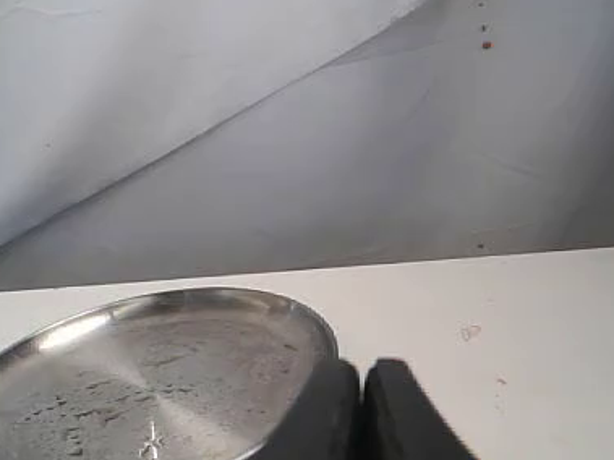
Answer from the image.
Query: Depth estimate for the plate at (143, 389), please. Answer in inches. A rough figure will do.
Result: Around 22 in.
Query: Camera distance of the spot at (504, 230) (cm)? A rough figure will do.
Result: Around 95 cm.
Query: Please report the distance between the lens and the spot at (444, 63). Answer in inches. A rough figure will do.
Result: It's 34 in away.
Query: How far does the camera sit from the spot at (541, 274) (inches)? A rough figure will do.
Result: Maybe 26 in.
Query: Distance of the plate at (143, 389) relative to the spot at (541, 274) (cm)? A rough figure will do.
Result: About 34 cm apart.
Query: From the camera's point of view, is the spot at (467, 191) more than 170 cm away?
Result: no
